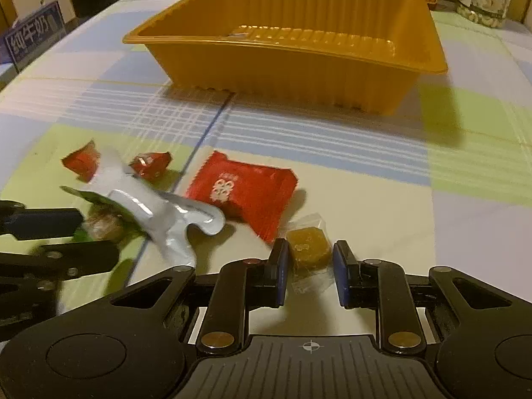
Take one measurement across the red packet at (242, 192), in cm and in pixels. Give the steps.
Real span ≈ 3.7 cm
Opposite edges: (227, 218), (259, 165)
Span in pixels = sqrt((259 - 227)^2 + (218 - 165)^2) = 62 px
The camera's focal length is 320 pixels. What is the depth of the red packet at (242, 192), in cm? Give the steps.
Distance = focal length * real span / span in pixels = 320 * 3.7 / 62 = 19.1 cm
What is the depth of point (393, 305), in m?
0.070
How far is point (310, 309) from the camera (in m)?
0.152
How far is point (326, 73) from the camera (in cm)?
23.1
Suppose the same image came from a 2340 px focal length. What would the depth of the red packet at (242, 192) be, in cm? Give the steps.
Distance = focal length * real span / span in pixels = 2340 * 3.7 / 62 = 139.6 cm
